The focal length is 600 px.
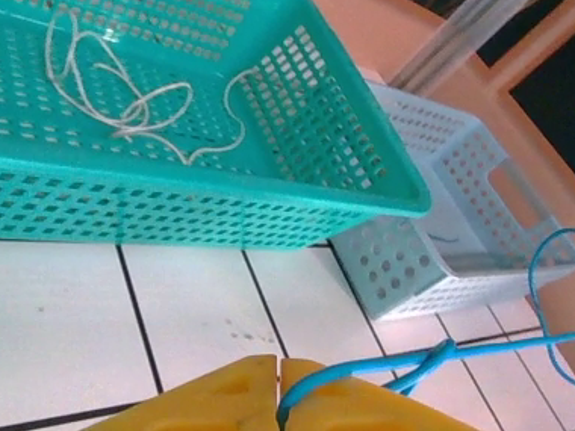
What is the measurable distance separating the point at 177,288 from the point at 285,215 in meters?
0.08

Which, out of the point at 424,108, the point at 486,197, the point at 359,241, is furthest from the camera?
the point at 486,197

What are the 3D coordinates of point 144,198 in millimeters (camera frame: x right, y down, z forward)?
(-71, -8, 296)

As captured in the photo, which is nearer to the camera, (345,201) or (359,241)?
(345,201)

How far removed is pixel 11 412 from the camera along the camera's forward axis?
266 millimetres

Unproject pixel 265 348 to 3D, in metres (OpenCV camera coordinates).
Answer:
(-0.014, 0.084, 0.388)

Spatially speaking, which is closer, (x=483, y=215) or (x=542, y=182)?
(x=483, y=215)

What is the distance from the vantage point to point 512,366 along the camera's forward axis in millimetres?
574

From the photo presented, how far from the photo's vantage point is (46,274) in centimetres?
31.7

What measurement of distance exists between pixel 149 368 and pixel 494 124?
61.9 centimetres

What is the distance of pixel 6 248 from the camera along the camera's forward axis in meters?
0.31

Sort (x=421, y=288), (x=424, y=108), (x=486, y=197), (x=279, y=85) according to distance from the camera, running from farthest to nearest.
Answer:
(x=486, y=197) > (x=424, y=108) > (x=279, y=85) > (x=421, y=288)

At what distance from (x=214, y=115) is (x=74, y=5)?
0.14 m

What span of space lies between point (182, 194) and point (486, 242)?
481 mm

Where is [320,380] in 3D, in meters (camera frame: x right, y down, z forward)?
(0.004, 0.022, 0.084)

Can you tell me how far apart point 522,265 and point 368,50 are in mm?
336

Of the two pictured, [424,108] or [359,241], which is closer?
[359,241]

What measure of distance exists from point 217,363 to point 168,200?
10.9 centimetres

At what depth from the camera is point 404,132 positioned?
653 mm

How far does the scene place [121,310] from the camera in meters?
0.34

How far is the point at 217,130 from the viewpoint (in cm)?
49.3

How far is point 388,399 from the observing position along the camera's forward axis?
0.259ft

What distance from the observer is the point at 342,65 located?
1.586 ft
